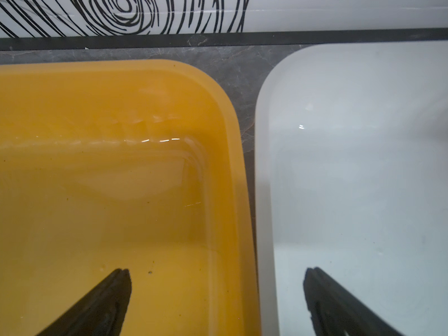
In this image, is the yellow box seen at (65, 203) less than 10 in from the tips of the fingers? (yes/no)
Yes.
